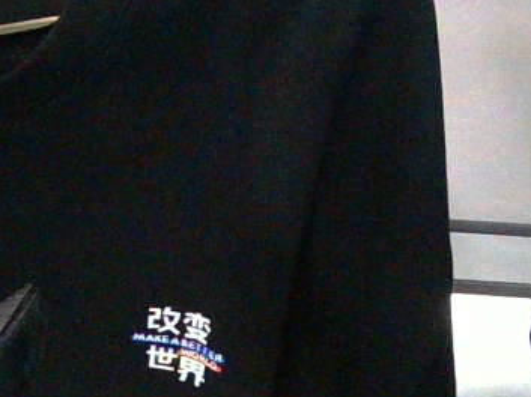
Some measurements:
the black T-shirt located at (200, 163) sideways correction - 2.2 centimetres to the left
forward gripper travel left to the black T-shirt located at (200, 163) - 16.1 centimetres
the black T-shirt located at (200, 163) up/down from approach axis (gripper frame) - 5.3 centimetres down
